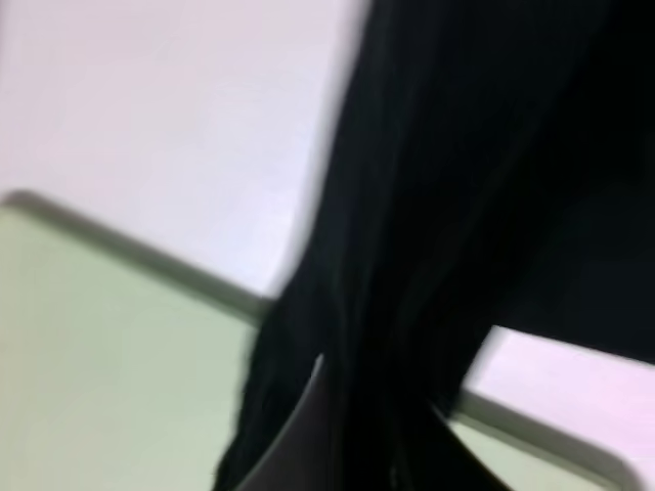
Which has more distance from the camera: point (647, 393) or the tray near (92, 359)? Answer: The tray near (92, 359), by depth.
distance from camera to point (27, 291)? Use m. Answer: It's about 0.367 metres away.
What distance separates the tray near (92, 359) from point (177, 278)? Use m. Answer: They're about 0.087 metres apart.
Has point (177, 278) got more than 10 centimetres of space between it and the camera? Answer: yes
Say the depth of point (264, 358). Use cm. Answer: Depth: 31.2 centimetres.
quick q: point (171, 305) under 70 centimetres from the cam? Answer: yes
